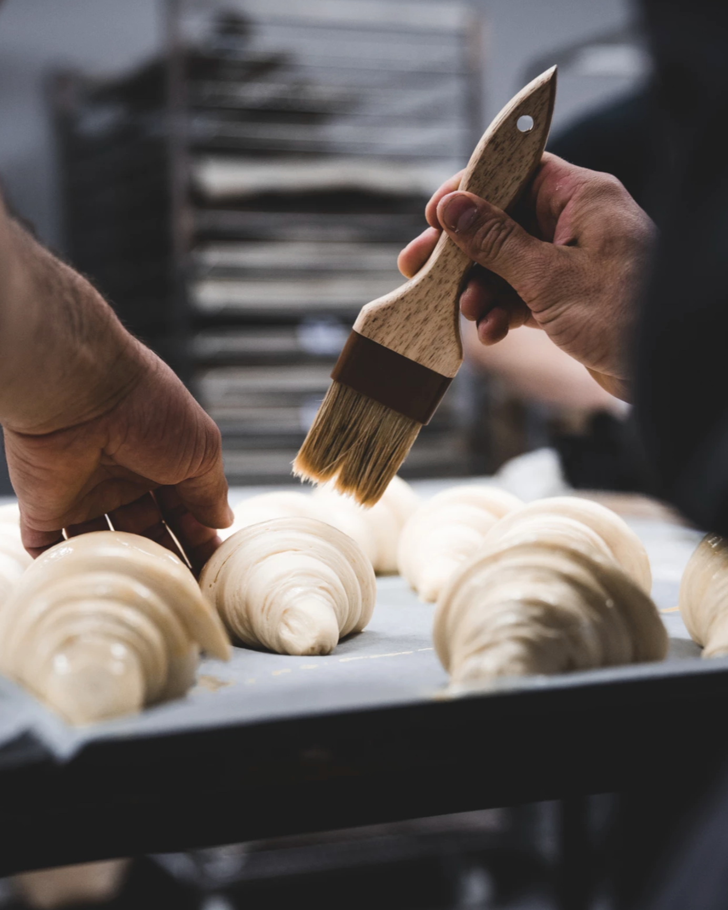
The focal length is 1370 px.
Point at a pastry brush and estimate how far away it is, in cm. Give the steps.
Location: (417, 325)
Edges: (333, 482), (552, 70)
Size in pixels = √((552 − 333)² + (482 − 70)²) = 467 px
True size ≈ 20.8 cm
Distance from the camera = focal length × true size / size in pixels = 1370 × 20.8 / 467 = 61.0 cm
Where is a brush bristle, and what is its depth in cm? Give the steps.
Location: (355, 444)
Edges: (293, 462), (421, 425)
Size in pixels = √((421 − 293)² + (462 − 425)²) = 133 px
True size ≈ 6.0 cm
Distance from the camera = focal length × true size / size in pixels = 1370 × 6.0 / 133 = 61.8 cm
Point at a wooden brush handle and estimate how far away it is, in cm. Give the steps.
Location: (447, 266)
Edges: (401, 353), (553, 67)
Size in pixels = √((553 − 401)² + (353 − 67)²) = 324 px
True size ≈ 14.4 cm
Distance from the camera = focal length × true size / size in pixels = 1370 × 14.4 / 324 = 60.9 cm
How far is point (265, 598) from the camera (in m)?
0.591
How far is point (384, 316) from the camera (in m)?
0.601
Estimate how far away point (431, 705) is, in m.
0.464
